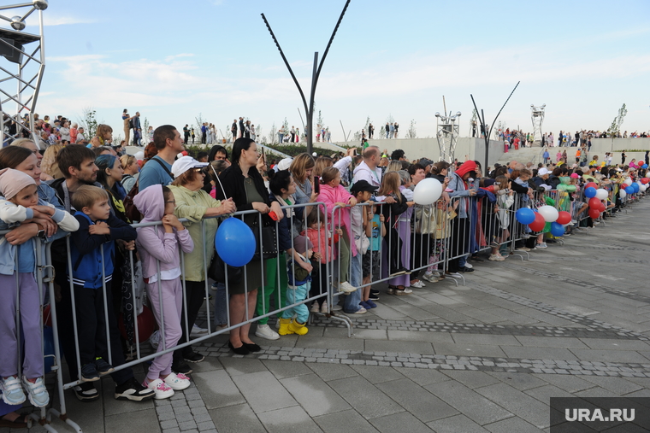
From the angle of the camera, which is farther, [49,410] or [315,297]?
[315,297]

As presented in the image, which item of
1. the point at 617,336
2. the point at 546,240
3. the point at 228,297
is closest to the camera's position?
the point at 228,297

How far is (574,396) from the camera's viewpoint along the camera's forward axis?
3.54 metres

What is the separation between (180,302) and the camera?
3.69 meters

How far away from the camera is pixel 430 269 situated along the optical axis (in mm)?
7121

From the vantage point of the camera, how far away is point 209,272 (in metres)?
3.98

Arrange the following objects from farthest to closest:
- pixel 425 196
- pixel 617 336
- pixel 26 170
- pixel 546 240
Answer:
pixel 546 240 > pixel 425 196 > pixel 617 336 > pixel 26 170

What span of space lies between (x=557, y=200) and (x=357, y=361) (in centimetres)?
858

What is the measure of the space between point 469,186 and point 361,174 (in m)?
2.45

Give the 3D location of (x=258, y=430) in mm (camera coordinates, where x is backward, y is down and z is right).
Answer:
(-3012, 1422, -439)

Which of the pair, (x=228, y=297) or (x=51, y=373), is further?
(x=228, y=297)

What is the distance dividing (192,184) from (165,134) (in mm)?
707

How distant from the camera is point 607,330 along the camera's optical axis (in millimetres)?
5152

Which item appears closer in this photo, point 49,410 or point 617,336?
point 49,410

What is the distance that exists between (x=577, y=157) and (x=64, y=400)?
156 feet

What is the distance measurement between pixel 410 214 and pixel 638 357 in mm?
2960

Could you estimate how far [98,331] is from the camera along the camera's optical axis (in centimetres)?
325

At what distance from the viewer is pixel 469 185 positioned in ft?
26.0

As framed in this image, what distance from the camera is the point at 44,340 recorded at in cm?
312

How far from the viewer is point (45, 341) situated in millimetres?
3115

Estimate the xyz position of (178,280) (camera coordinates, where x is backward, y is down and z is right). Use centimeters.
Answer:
(-362, 51, -117)

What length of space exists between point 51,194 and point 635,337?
575cm

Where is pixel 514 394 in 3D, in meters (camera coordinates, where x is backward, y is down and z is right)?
(-3.55, 1.40, 1.48)
